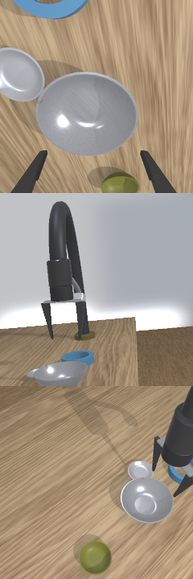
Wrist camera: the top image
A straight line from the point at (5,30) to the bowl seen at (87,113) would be 6 inches long.
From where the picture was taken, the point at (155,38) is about 7 inches away.
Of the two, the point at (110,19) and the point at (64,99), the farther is the point at (64,99).
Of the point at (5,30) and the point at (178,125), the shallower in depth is the point at (5,30).
